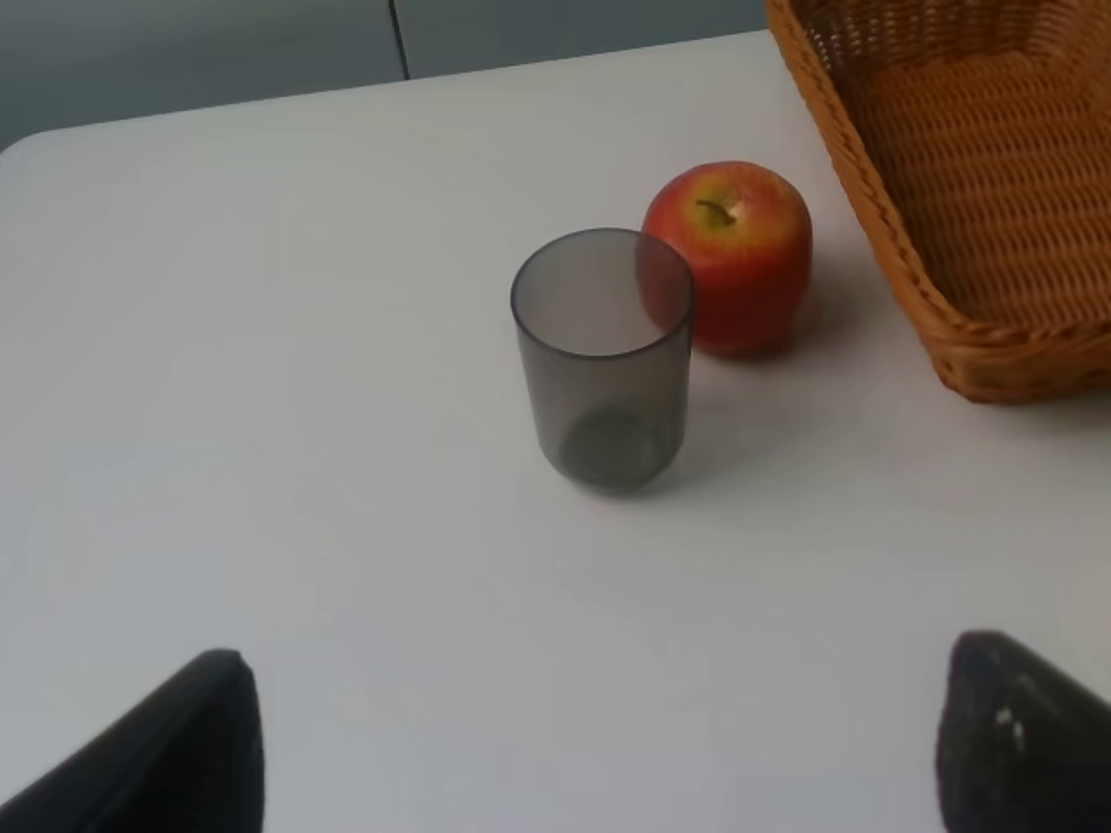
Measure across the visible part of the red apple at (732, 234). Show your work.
Real span ≈ 9.0 cm
Endpoints: (701, 164), (780, 342)
Apparent span = √((780 - 701)² + (342 - 164)²) = 195 px
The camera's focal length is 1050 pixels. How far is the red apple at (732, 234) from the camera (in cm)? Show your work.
Distance from the camera = focal length × real span / apparent span = 1050 × 9.0 / 195 = 48.5 cm
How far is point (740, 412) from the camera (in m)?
0.48
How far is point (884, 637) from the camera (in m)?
0.40
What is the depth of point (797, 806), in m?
0.36
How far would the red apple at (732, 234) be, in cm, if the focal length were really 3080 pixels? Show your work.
Distance from the camera = focal length × real span / apparent span = 3080 × 9.0 / 195 = 142.2 cm
